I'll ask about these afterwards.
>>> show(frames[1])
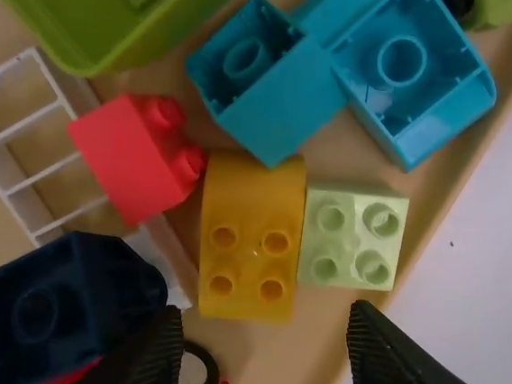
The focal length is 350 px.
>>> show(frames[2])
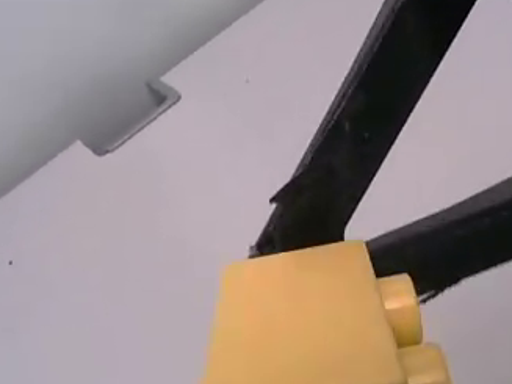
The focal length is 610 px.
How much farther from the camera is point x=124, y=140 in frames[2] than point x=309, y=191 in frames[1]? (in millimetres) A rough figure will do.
301
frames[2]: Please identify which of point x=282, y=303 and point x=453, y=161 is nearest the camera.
point x=282, y=303
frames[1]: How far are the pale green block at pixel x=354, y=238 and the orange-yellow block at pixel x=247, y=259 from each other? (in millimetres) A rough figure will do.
35
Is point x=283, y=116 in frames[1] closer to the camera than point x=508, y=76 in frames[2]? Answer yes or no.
Yes
